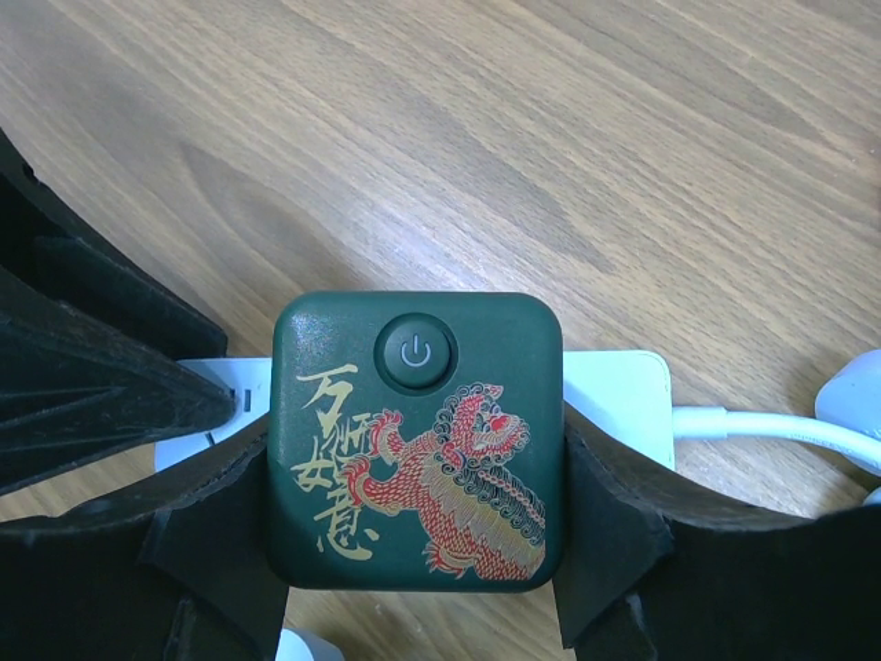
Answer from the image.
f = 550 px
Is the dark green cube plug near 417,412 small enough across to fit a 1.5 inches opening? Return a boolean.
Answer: false
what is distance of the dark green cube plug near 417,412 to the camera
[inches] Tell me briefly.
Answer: Looks like 4.0 inches.
